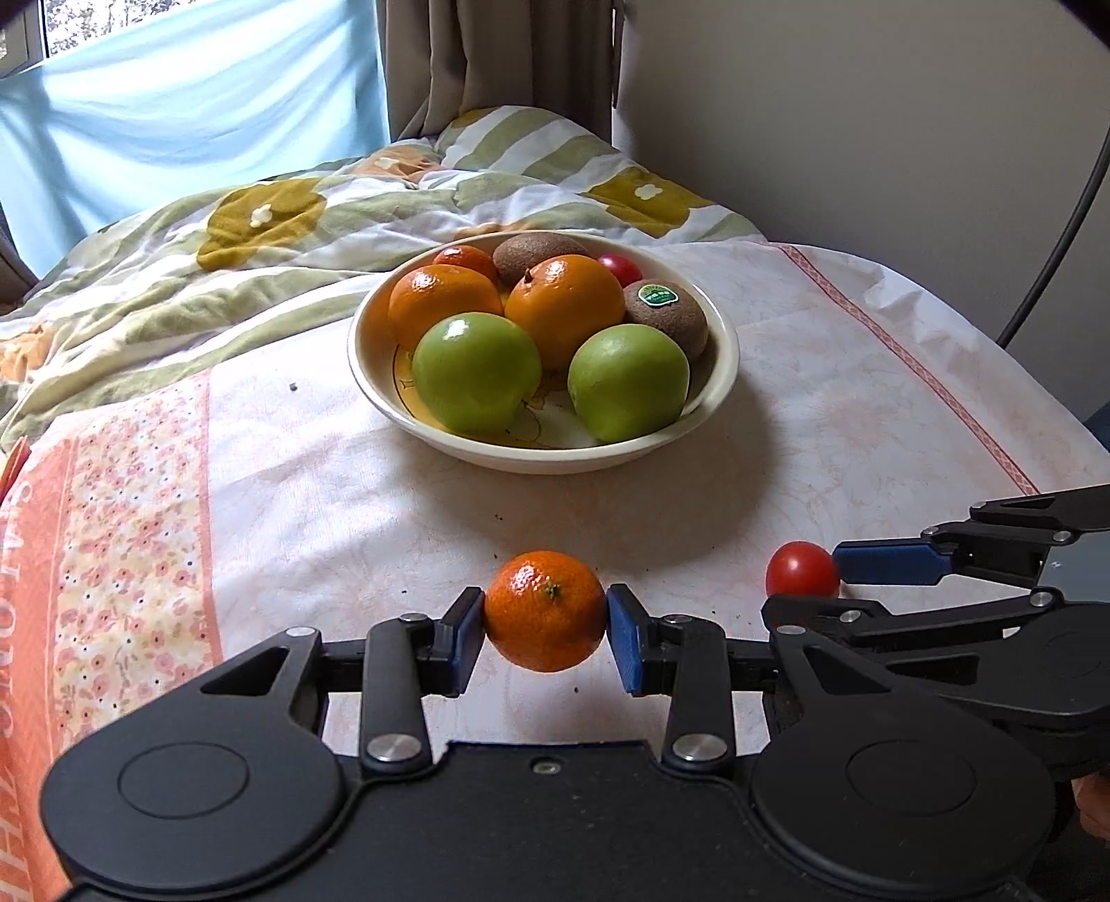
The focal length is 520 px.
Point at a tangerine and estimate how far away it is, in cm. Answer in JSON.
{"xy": [545, 602], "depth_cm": 13.3}
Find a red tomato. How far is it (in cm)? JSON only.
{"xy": [799, 568], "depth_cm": 18.0}
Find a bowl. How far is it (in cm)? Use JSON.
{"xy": [541, 418], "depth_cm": 24.7}
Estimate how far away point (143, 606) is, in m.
0.179
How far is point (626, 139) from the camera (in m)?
1.200
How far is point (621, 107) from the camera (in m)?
1.146
